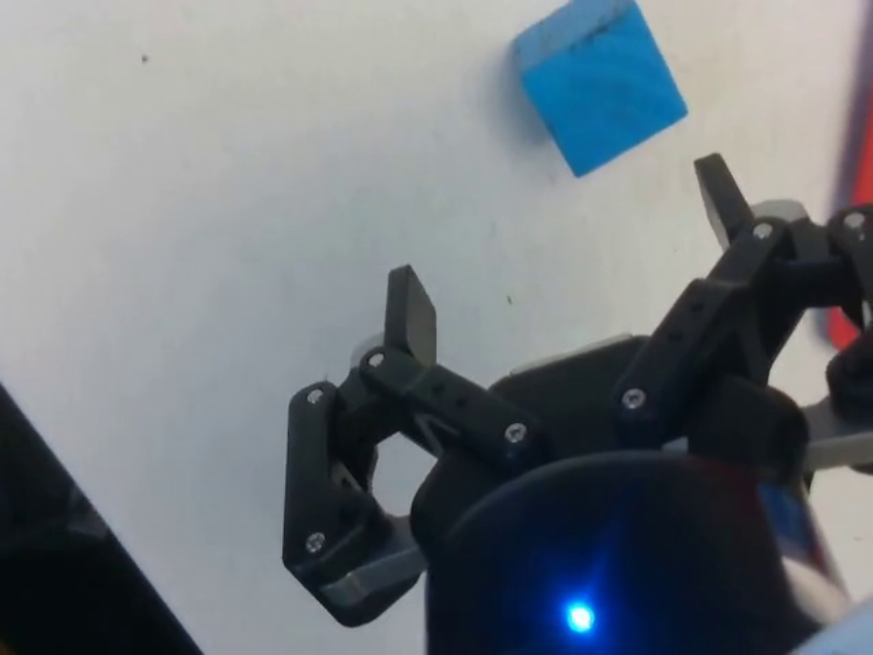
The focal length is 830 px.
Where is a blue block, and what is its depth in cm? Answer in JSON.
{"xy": [598, 82], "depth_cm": 31.3}
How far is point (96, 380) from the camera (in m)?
0.473
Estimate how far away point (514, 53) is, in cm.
35.9
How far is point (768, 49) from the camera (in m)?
0.353
